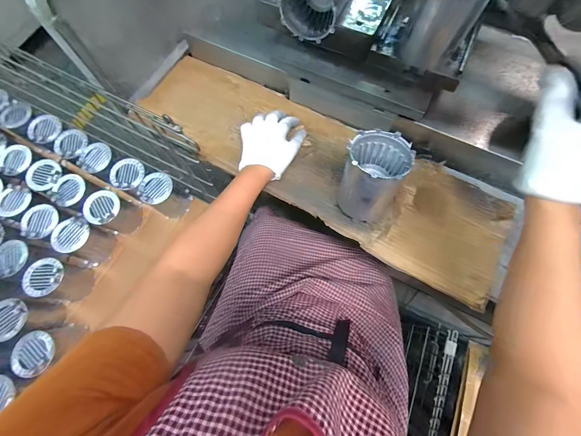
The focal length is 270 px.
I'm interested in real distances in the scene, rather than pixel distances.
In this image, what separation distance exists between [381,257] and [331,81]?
1.045 feet

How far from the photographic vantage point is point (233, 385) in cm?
25.1

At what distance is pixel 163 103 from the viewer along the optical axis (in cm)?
53.2

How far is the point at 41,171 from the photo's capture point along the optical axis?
0.707 m

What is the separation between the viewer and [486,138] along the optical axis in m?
0.477

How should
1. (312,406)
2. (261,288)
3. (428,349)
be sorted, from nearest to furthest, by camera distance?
(312,406) → (261,288) → (428,349)

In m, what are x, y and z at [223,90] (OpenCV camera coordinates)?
(-0.144, -0.275, 0.574)

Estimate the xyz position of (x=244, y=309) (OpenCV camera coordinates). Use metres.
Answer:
(-0.088, 0.175, 0.510)

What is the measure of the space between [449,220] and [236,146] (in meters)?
0.416

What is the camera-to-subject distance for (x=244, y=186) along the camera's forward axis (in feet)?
1.411

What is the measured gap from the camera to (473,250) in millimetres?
452

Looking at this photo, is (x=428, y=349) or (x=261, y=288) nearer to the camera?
(x=261, y=288)

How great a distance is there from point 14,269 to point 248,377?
70.4 centimetres

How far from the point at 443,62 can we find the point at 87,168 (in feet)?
2.705

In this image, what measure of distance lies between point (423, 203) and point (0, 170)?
3.320 feet

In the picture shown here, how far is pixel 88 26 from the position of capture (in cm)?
42.4

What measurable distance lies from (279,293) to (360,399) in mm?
277

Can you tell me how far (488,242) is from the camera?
1.469 feet

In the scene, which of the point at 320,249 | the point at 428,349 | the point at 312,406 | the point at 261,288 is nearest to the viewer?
the point at 312,406

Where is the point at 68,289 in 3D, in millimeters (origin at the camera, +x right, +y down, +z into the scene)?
(-585, 189, 701)

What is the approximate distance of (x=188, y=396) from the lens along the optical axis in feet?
0.768

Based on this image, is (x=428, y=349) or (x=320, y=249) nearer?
(x=320, y=249)

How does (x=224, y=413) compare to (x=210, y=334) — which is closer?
(x=224, y=413)
